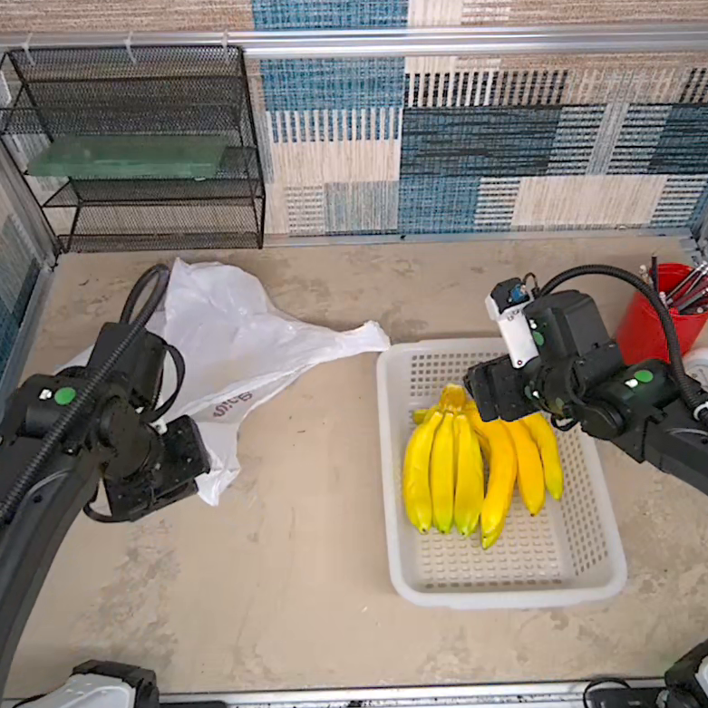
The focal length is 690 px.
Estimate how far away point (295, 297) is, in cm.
115.8
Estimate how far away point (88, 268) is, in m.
1.230
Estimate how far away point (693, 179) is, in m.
1.194
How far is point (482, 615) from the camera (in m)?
0.836
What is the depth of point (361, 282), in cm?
117.8
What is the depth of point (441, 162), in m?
1.160
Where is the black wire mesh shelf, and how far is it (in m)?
(153, 147), 1.060 m
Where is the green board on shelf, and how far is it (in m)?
(66, 158), 1.006 m
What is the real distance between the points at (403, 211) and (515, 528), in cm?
58.8
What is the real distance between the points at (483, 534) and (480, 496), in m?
0.045
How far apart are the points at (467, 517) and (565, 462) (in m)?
0.168
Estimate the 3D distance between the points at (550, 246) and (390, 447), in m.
0.565
